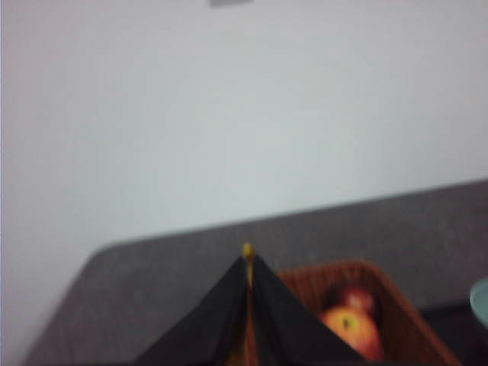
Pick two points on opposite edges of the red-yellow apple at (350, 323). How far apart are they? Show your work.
True size ≈ 6.8 cm
Opposite edges: (332, 308), (383, 350)
Apparent size = sqrt((383 - 332)^2 + (350 - 308)^2) = 66 px
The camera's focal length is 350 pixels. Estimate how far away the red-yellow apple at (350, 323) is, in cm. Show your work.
Distance = focal length * true size / apparent size = 350 * 6.8 / 66 = 36.1 cm
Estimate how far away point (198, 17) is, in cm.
69.4
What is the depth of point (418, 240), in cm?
65.0
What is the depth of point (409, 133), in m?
0.817
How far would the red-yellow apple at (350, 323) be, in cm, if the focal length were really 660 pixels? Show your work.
Distance = focal length * true size / apparent size = 660 * 6.8 / 66 = 68.0 cm
